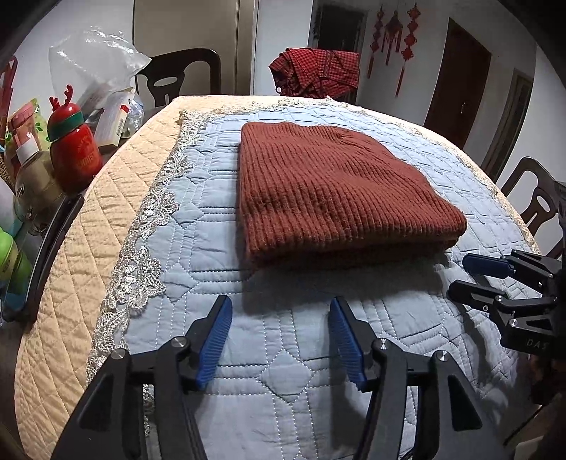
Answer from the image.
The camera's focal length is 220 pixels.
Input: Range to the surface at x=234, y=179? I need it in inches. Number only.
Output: 7.6
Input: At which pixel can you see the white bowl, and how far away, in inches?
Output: not in this picture
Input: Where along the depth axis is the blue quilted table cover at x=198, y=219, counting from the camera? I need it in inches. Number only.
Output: 6.1
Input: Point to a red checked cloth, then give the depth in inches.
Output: x=316, y=72, 31.4 inches
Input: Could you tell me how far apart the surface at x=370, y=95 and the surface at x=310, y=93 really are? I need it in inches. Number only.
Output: 87.2
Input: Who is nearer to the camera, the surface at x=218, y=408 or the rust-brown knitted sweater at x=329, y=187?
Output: surface at x=218, y=408
